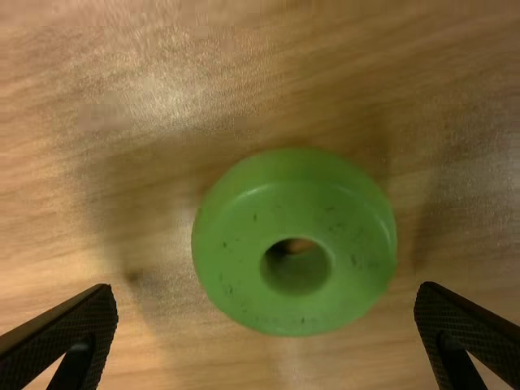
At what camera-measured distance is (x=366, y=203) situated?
0.235 feet

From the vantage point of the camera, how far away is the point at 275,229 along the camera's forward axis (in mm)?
72

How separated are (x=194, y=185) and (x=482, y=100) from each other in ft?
0.26

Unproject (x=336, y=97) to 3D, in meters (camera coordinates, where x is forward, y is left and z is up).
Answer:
(0.079, -0.018, 0.024)

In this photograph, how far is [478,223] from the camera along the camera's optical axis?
3.72 inches

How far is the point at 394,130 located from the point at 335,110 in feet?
0.06

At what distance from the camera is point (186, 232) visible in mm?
96

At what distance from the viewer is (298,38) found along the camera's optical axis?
0.242 ft

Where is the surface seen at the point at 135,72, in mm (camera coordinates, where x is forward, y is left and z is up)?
(77, 31, 30)

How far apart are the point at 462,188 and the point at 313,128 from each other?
0.05 metres

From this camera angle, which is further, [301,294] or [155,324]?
[155,324]

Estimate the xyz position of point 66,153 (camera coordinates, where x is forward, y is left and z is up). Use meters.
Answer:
(0.086, 0.054, 0.011)

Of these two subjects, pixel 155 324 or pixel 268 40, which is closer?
pixel 268 40

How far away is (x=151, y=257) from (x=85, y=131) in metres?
0.04

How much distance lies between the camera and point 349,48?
0.244 ft

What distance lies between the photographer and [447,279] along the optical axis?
4.07 inches

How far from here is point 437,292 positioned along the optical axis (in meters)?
0.08

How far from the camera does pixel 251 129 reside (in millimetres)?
83

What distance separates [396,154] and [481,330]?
45mm

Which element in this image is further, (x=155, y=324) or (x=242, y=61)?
(x=155, y=324)

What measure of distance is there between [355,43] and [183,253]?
7.6 centimetres
